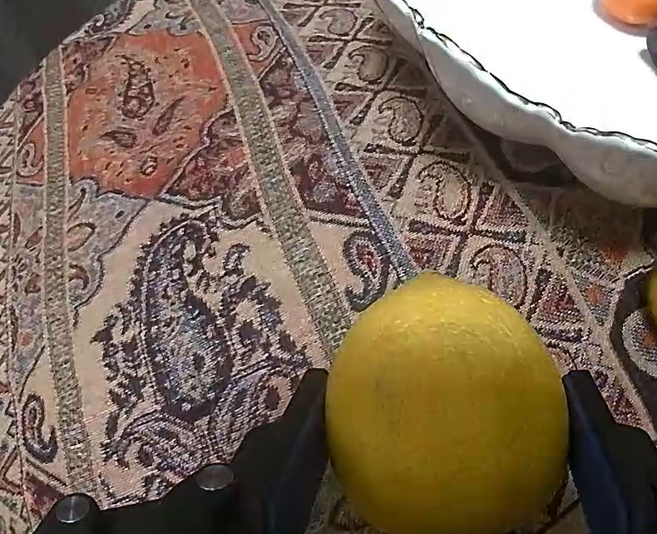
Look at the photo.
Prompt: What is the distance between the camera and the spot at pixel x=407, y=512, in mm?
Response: 87

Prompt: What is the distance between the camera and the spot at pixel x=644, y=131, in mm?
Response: 182

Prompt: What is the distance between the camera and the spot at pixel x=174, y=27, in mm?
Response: 274

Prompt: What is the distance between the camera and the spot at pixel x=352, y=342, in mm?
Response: 105

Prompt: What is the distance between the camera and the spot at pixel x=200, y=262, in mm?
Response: 191

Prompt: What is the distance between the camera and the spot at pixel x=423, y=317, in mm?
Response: 99

